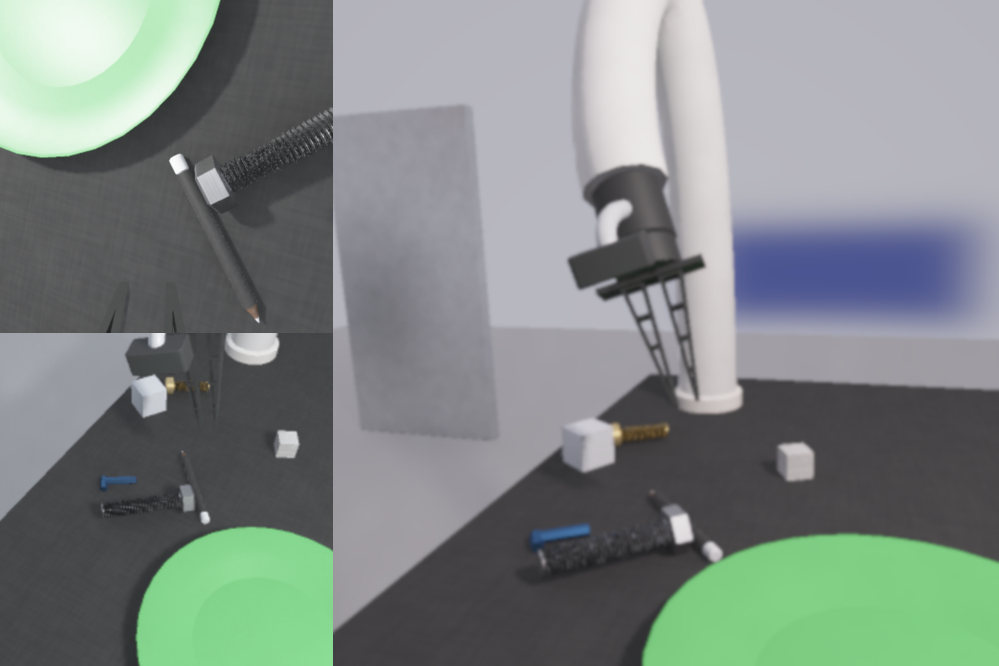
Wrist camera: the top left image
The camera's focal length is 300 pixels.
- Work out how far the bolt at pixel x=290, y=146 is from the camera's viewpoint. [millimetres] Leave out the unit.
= 171
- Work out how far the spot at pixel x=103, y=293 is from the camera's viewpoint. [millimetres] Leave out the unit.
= 238
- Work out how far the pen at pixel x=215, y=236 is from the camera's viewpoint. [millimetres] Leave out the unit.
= 198
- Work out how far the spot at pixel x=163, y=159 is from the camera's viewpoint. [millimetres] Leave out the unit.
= 219
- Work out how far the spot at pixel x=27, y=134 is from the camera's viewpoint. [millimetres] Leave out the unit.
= 236
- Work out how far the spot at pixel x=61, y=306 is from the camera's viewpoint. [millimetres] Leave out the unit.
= 251
